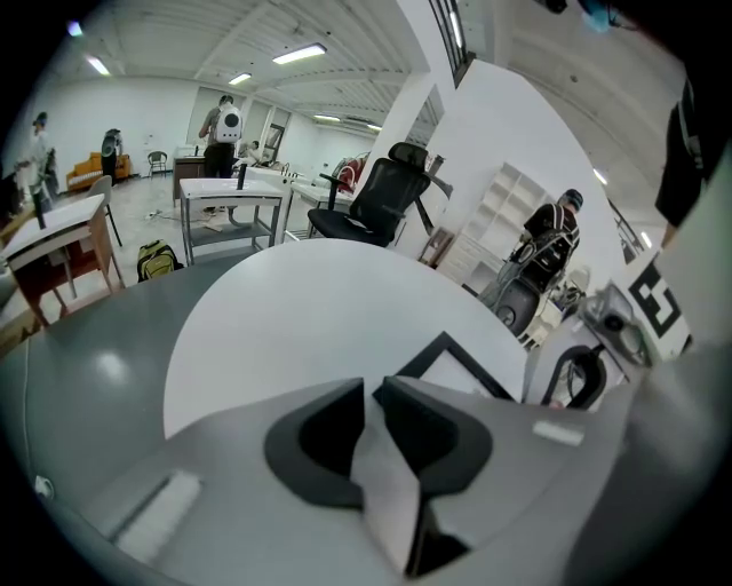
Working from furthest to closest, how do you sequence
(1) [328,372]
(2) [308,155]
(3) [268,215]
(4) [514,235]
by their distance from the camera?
(2) [308,155], (3) [268,215], (4) [514,235], (1) [328,372]

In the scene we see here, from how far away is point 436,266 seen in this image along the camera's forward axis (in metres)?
2.342

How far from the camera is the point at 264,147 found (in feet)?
14.479

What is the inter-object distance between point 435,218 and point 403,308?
5.129ft

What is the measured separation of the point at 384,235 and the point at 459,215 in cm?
179.8

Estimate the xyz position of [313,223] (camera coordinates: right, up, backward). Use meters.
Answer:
(-0.404, 0.472, -1.116)

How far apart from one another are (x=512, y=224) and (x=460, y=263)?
1015 mm

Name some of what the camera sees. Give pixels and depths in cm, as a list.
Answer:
- desk (296, 302): 16.5 cm

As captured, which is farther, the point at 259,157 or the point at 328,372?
the point at 259,157

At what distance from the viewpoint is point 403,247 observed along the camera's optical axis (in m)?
1.641

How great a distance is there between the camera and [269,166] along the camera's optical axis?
4.098m

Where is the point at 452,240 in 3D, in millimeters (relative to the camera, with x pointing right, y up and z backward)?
(1114, 704, -2214)

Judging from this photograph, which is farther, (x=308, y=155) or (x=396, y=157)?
(x=308, y=155)

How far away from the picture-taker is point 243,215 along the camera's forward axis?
6.456ft

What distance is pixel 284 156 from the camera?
494.4 cm

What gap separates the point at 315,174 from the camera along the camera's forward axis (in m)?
5.399

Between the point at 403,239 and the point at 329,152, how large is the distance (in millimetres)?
5862

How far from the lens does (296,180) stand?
337.8 centimetres
